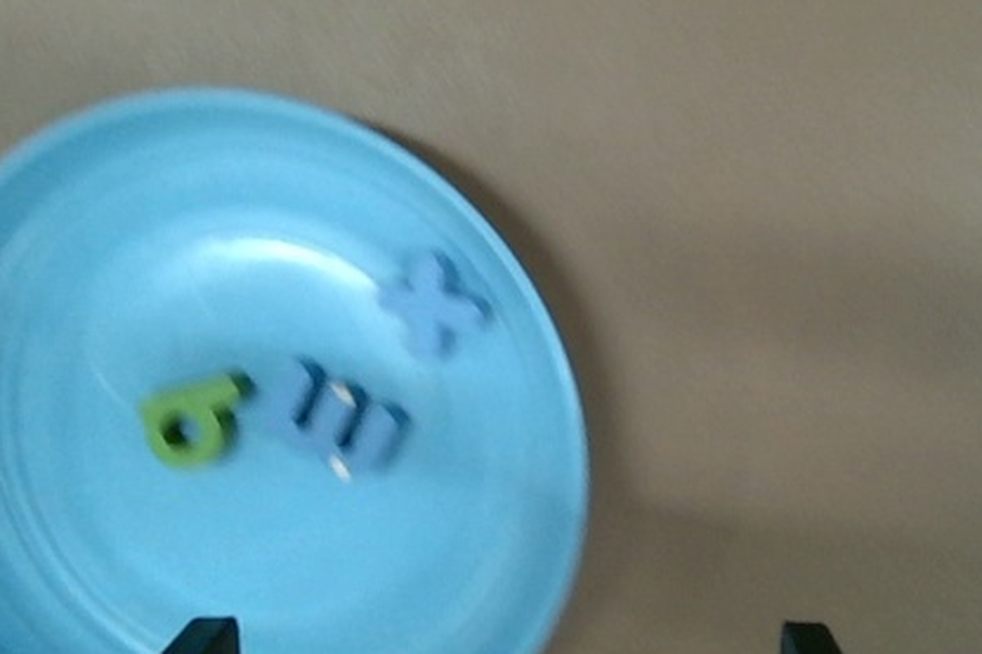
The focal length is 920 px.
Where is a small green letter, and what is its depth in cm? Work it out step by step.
Position in the image: (190, 421)
Edges: (146, 438), (233, 414)
Size in the image = sqrt((233 - 146)**2 + (438 - 414)**2) = 90 px
Real size ~ 2.5 cm
Distance = focal length * real size / size in the image = 920 * 2.5 / 90 = 25.6 cm
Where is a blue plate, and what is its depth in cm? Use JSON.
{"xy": [168, 244], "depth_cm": 26.2}
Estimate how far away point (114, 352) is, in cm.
27.1
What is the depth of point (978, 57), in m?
0.238
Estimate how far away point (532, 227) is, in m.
0.257
